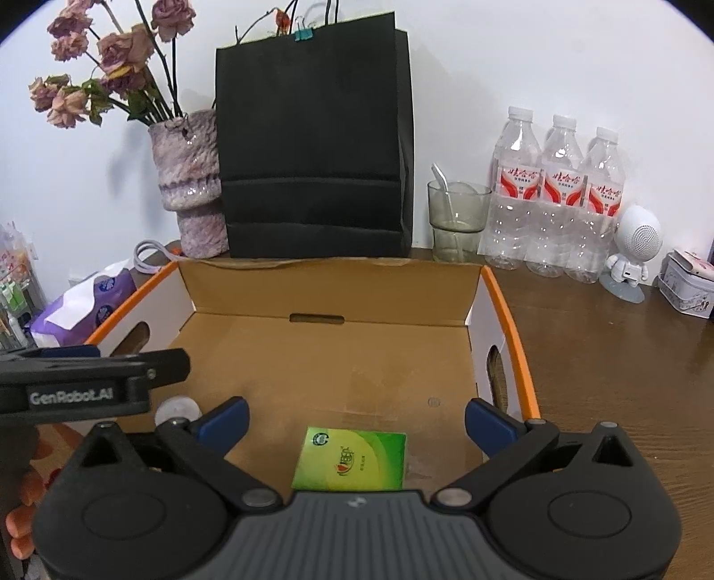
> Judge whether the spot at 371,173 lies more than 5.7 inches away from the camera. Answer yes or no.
yes
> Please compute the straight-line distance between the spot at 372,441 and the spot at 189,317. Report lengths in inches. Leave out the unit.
10.7
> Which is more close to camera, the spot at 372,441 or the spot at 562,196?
spot at 372,441
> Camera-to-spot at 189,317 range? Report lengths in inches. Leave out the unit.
14.0
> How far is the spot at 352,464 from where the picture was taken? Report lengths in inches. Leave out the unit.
7.4
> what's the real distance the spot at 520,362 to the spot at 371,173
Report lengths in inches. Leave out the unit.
10.5
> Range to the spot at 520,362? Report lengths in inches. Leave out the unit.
7.1
